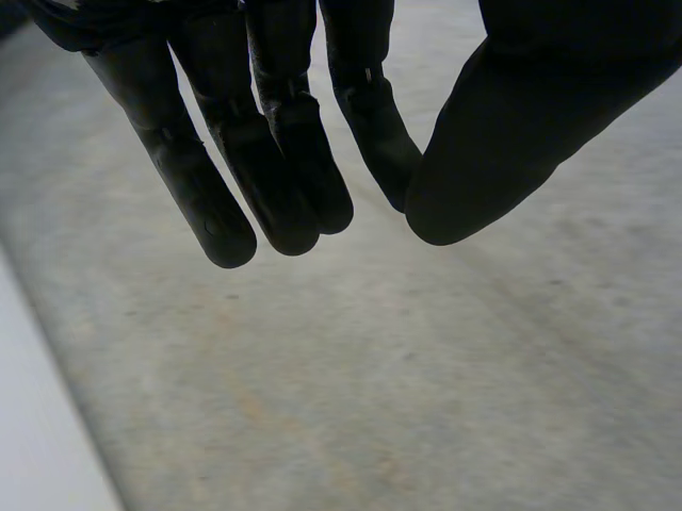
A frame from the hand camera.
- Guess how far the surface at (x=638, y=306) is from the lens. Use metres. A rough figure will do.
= 0.53
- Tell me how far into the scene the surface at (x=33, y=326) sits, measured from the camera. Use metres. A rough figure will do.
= 0.73
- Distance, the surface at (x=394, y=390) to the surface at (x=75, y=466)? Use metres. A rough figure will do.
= 0.48
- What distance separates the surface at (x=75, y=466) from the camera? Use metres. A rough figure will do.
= 0.60
